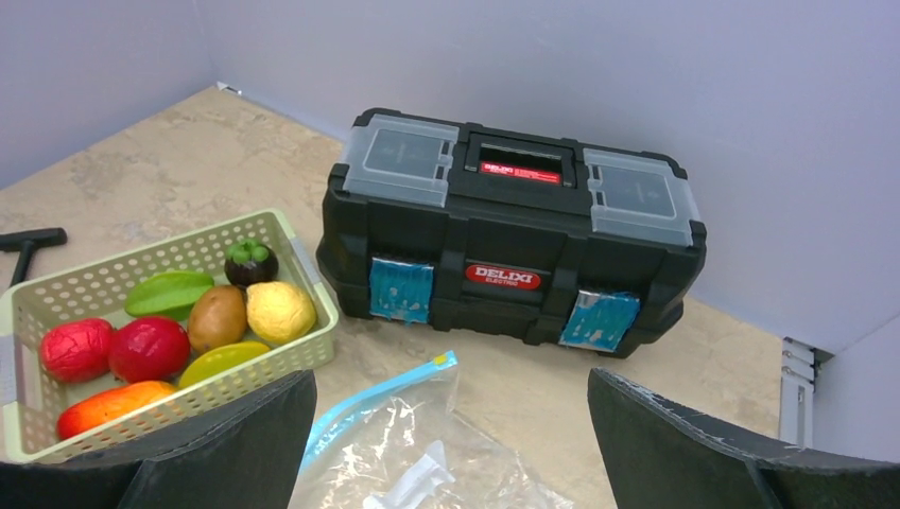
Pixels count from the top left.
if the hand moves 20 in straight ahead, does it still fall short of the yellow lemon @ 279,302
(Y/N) N
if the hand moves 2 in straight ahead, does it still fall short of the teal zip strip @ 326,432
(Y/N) Y
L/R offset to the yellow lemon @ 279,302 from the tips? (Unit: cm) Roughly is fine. 20 cm left, more or less.
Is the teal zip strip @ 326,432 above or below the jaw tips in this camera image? The teal zip strip @ 326,432 appears below the jaw tips in the camera image.
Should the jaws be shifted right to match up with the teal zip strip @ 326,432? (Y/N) N
